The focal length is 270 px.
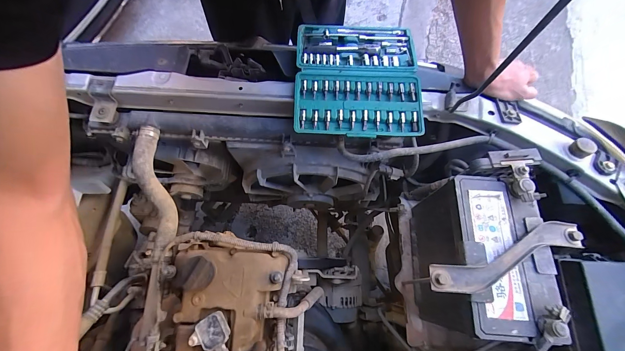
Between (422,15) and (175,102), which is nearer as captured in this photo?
(175,102)

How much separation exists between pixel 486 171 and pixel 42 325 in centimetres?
58.2

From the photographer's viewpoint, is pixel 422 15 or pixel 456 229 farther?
pixel 422 15

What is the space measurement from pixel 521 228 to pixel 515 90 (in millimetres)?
256

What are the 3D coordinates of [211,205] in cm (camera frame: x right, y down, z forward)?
(-42.0, 12.4, 110.9)

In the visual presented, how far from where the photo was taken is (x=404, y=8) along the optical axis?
5.931 feet

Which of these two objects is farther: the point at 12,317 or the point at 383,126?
the point at 383,126

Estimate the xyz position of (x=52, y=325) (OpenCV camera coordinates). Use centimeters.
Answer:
(-25.1, 14.5, 25.8)

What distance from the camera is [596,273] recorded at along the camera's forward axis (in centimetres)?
39.2

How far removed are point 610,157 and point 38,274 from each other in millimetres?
779

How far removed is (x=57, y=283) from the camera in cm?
26.8

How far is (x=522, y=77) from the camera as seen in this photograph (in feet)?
1.60

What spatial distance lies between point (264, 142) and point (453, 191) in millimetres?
352

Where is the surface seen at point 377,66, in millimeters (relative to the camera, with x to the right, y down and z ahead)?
(124, -208, 510)

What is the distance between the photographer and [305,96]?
492 millimetres

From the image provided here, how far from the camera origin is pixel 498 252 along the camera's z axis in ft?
1.24

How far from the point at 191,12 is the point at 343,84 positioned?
2183 mm

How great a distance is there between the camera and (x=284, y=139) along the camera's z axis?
51.7cm

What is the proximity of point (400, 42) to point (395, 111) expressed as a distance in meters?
0.16

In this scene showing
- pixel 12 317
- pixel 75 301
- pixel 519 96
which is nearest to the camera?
pixel 12 317

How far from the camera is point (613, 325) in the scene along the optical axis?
0.36 metres

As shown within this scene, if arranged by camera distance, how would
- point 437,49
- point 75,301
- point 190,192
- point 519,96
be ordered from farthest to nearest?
1. point 437,49
2. point 190,192
3. point 519,96
4. point 75,301

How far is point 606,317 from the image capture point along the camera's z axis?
1.196ft
